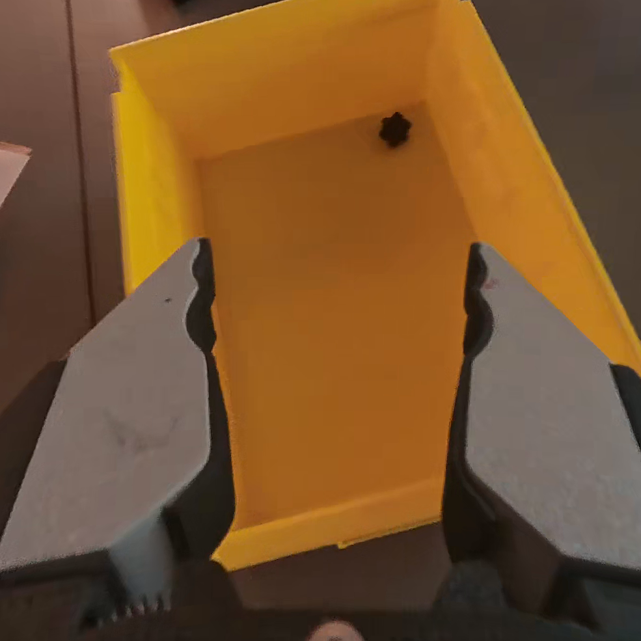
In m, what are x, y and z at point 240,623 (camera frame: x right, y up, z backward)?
(-0.008, -0.030, -0.055)

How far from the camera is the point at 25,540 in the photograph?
67 millimetres

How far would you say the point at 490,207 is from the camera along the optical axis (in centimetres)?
31.6

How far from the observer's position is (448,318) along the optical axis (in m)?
0.332

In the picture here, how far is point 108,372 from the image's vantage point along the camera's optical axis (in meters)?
0.091

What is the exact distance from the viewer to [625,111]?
14.27 inches

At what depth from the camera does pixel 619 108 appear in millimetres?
364

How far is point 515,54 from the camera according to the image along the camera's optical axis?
39.3cm

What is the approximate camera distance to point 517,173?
0.272 metres

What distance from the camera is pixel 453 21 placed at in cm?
30.3
